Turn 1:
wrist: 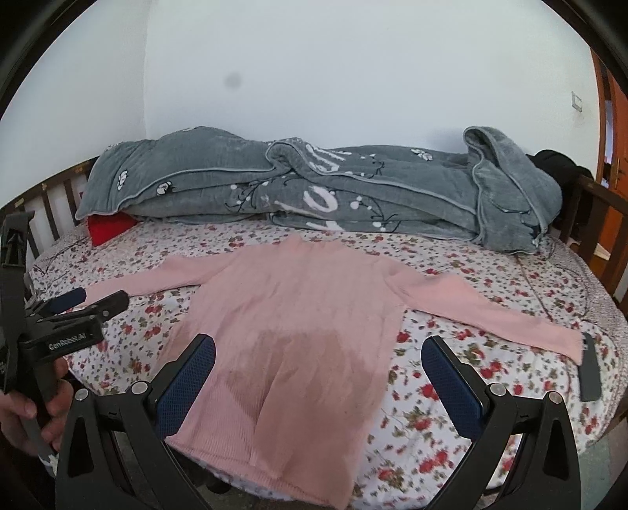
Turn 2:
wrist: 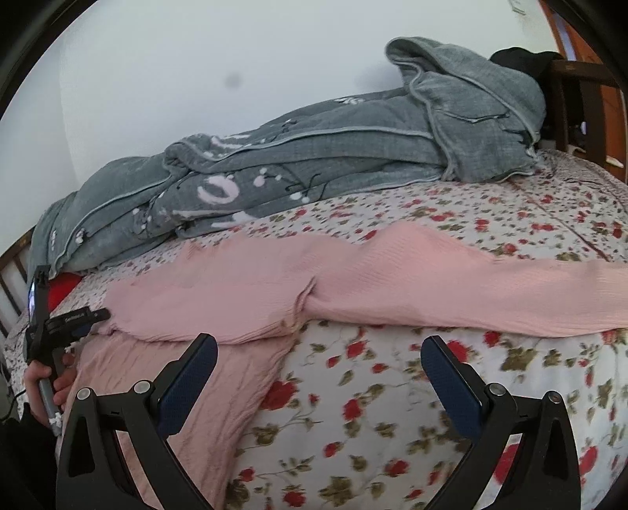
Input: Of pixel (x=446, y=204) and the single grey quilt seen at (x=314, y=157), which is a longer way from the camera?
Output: single grey quilt seen at (x=314, y=157)
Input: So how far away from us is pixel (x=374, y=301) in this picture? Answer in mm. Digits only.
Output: 173
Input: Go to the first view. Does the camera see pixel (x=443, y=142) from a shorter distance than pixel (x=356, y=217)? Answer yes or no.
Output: no
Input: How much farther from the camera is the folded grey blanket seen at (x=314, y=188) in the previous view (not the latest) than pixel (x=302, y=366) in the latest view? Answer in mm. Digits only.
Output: 490
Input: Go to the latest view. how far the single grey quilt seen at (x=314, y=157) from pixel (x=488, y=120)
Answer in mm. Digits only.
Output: 347
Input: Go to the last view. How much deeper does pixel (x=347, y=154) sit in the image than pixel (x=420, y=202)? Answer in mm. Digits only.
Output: 55
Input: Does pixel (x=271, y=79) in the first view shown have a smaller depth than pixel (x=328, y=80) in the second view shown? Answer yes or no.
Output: no
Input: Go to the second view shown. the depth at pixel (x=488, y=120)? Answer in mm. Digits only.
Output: 301
